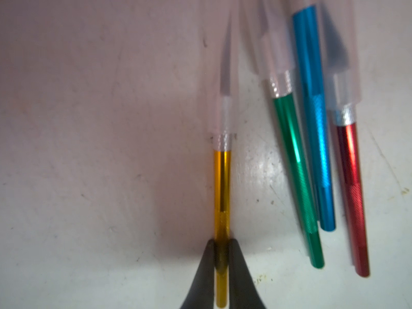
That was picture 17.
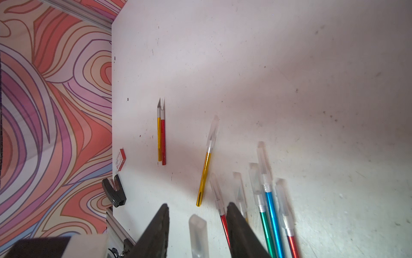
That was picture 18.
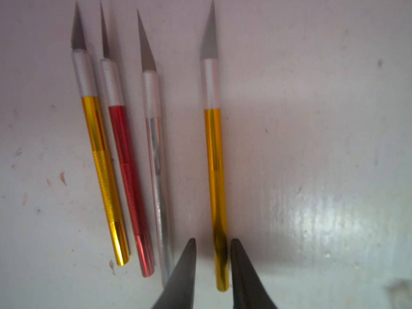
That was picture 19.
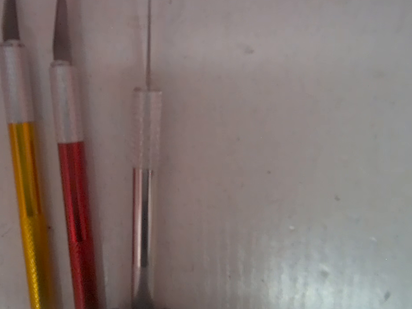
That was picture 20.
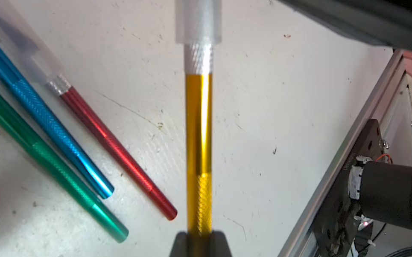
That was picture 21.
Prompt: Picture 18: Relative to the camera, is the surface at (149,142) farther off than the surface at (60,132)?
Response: no

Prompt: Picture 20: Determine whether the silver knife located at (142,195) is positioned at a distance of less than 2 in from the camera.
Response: no

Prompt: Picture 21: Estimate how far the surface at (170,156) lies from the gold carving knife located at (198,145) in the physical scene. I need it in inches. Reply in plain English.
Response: Around 3.9 in, point to point.

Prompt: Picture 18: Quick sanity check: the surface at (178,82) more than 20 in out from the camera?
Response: no

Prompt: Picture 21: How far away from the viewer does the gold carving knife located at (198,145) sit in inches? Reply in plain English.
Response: That's 3.2 in.

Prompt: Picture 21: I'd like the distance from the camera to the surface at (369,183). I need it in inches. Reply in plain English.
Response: Somewhere near 13.1 in.

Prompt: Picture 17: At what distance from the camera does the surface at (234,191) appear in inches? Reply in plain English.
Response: The depth is 3.3 in.

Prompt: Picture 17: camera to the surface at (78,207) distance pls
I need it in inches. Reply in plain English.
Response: Maybe 3.5 in.

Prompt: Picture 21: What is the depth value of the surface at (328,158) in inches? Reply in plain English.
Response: 13.0 in, roughly.

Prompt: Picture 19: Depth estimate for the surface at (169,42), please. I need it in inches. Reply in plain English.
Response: Maybe 3.2 in.

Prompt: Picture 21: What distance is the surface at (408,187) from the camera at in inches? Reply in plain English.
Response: Depth: 12.2 in.

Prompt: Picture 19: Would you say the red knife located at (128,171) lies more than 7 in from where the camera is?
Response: no

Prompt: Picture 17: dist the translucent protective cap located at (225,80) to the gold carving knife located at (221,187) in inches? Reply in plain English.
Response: About 1.7 in.

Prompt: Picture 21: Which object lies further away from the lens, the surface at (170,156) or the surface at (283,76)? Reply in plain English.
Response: The surface at (283,76) is more distant.

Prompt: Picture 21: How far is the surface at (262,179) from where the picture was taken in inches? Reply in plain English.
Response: Close to 9.7 in.

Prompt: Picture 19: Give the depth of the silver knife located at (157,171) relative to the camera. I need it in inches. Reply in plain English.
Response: 3.6 in or so.

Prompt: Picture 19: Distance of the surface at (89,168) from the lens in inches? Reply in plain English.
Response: Approximately 4.2 in.

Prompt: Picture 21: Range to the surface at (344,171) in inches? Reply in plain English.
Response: Roughly 13.5 in from the viewpoint.

